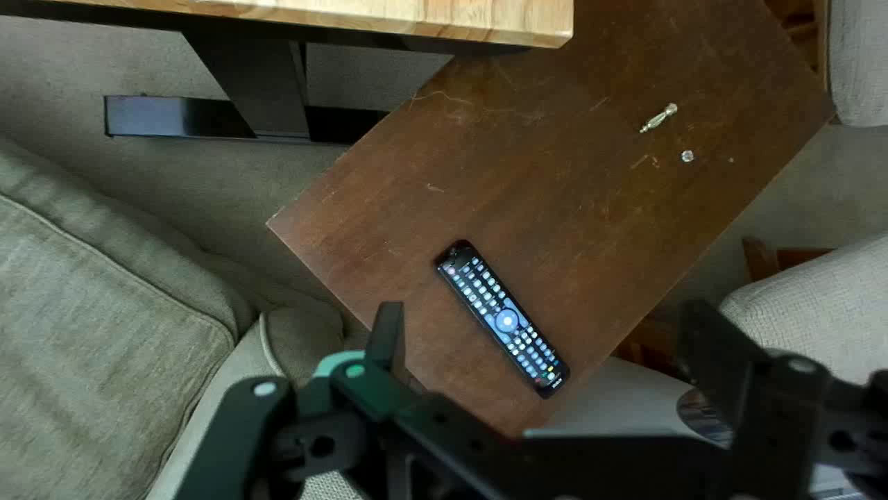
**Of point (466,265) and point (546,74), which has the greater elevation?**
Point (466,265).

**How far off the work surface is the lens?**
Approx. 22.8 inches.

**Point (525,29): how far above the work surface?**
Approx. 6.2 inches.

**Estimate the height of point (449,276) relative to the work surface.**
Approx. 0.8 inches.

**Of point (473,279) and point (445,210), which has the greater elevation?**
Point (473,279).

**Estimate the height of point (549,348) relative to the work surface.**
Approx. 0.7 inches.

